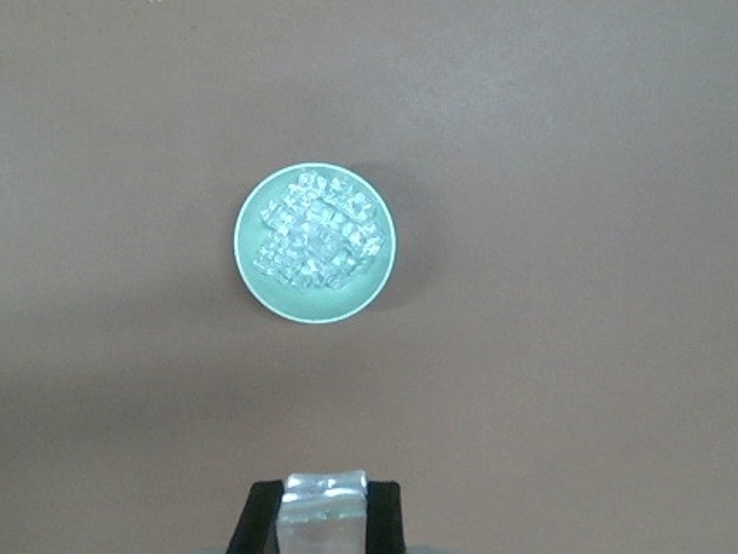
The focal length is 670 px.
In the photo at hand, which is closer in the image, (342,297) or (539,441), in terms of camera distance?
(342,297)

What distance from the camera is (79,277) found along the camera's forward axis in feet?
2.04

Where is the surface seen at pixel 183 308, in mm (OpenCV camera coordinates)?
(-172, 29, 624)

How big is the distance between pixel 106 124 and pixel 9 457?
0.34 m

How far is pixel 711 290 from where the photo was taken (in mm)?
612

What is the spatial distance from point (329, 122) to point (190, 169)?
132 mm

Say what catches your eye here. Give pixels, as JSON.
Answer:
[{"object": "clear scoop", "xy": [327, 495]}]

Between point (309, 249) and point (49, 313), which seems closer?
point (309, 249)

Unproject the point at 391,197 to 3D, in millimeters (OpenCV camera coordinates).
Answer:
(20, -72, 604)

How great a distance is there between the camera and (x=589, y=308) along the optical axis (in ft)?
2.02

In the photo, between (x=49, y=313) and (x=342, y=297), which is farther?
(x=49, y=313)

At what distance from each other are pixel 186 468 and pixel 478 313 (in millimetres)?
317

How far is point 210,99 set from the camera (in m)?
0.59

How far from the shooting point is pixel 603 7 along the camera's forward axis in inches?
22.63

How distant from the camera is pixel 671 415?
631 millimetres

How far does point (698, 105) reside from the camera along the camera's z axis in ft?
1.92

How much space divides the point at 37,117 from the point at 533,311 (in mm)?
483

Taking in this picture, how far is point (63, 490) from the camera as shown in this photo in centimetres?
65.5
